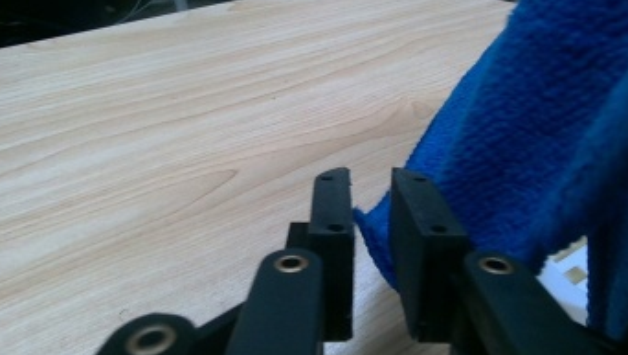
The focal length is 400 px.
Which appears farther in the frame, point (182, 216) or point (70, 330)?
point (182, 216)

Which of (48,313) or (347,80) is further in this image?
(347,80)

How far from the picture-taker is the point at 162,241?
16.1cm

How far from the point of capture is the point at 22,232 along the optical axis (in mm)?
166

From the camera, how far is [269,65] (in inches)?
9.81

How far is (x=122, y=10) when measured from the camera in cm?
165.2

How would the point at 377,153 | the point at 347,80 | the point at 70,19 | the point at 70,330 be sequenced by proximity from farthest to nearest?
the point at 70,19, the point at 347,80, the point at 377,153, the point at 70,330

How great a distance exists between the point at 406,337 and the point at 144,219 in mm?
114

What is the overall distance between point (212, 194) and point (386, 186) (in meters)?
0.078

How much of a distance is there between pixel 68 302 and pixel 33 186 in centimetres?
6.7

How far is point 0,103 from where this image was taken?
0.225 metres

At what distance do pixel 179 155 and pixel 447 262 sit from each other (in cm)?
15.4

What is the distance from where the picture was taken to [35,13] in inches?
53.86

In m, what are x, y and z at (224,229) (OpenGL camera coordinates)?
(-0.036, -0.021, -0.165)

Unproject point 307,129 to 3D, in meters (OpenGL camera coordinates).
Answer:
(-0.003, 0.025, -0.207)

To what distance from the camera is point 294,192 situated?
0.583 ft

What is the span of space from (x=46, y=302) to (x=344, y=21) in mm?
244

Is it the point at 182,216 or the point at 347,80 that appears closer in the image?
the point at 182,216

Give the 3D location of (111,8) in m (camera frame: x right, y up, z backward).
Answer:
(-0.816, 0.681, -1.638)

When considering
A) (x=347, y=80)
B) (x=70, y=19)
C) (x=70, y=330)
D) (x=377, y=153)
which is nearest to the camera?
(x=70, y=330)

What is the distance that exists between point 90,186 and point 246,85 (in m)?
0.099

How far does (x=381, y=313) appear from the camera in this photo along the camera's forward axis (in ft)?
0.454

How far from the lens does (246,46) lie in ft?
0.868
